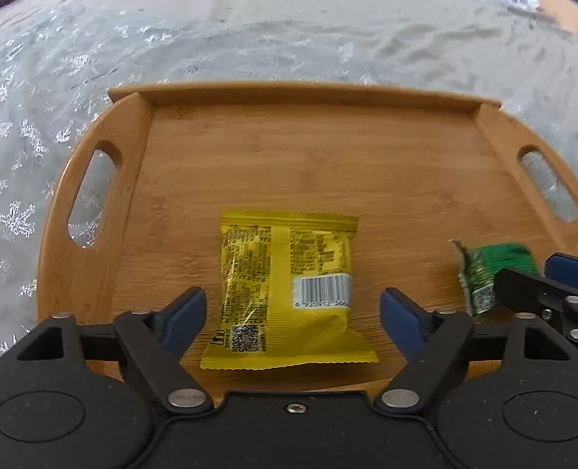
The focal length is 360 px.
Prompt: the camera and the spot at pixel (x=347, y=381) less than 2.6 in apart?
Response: no

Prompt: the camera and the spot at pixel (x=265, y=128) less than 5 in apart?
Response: no

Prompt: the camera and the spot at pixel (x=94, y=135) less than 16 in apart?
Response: yes

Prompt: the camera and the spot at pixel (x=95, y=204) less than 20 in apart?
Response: yes

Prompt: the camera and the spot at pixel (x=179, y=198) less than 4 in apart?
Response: no

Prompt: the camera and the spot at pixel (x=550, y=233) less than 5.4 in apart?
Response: no

